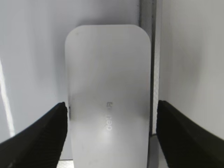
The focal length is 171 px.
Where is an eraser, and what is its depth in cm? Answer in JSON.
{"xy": [109, 95], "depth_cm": 13.3}
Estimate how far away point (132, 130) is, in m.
0.139
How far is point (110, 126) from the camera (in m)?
0.138
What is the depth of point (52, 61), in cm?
15.5
